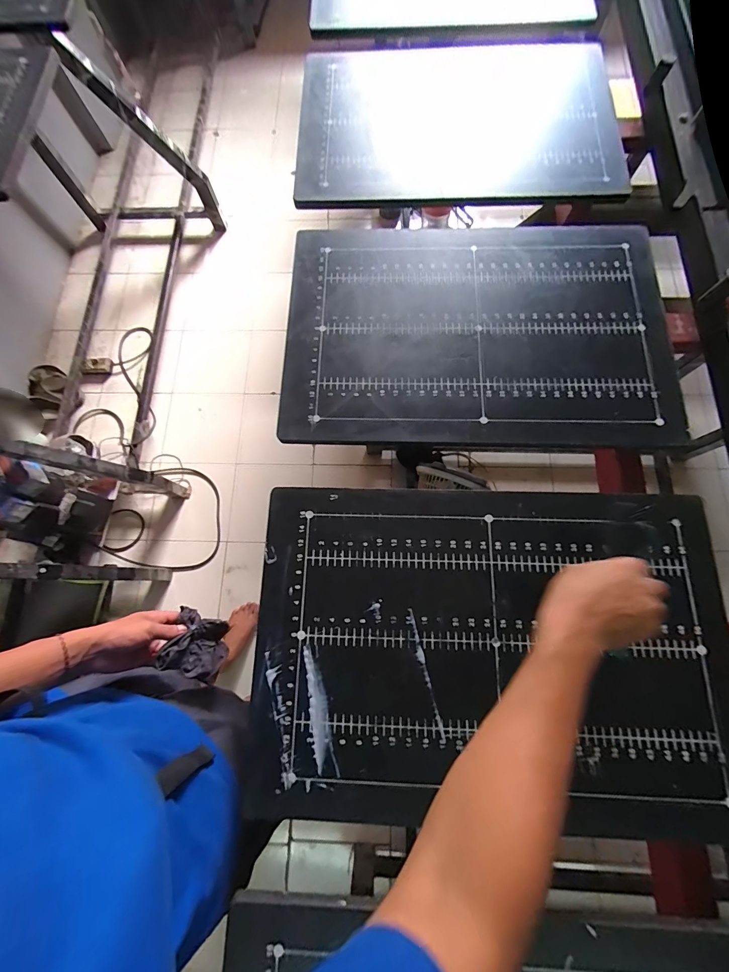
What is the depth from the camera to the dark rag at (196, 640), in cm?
57.6
